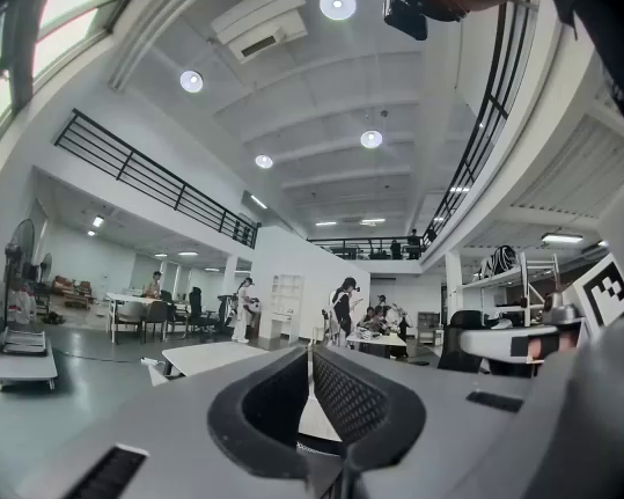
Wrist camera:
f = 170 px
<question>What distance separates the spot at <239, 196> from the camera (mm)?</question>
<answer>5593</answer>
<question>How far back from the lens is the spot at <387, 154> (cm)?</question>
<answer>511.8</answer>
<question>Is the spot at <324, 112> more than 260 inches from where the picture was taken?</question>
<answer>no</answer>
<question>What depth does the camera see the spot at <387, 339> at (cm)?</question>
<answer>191.4</answer>
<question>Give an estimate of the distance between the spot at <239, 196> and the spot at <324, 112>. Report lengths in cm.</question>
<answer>372.9</answer>
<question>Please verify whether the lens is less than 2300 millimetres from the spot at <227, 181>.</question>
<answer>no</answer>
